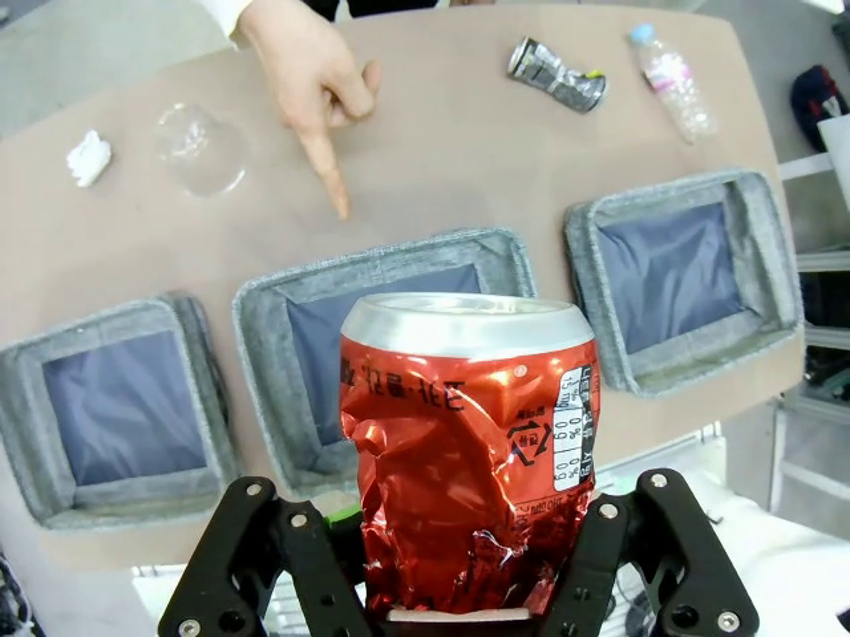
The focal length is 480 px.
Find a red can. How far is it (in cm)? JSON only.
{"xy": [465, 439], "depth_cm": 9.2}
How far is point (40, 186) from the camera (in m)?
0.445
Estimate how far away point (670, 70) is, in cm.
49.2
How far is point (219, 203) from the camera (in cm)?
48.3
